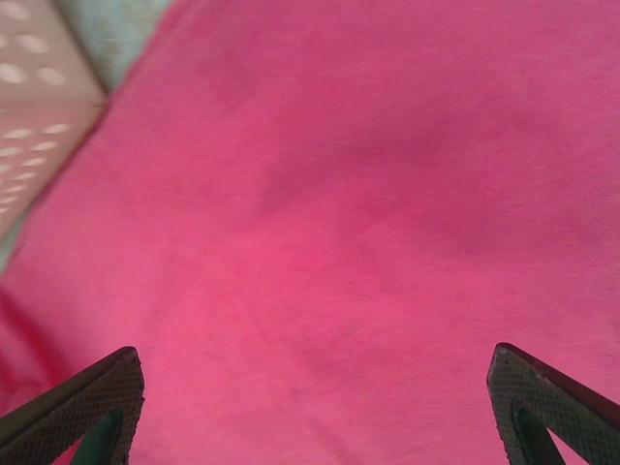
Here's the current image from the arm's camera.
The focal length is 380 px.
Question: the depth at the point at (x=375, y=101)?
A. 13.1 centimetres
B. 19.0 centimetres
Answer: A. 13.1 centimetres

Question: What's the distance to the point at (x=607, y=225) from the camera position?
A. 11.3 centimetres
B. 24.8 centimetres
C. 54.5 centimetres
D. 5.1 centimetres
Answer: A. 11.3 centimetres

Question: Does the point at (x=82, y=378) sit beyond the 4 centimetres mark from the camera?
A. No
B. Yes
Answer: B. Yes

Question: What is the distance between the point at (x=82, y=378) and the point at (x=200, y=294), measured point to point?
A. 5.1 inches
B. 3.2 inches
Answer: A. 5.1 inches

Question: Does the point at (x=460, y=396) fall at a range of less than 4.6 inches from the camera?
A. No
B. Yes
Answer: A. No

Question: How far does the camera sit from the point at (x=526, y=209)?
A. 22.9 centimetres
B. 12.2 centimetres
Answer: B. 12.2 centimetres

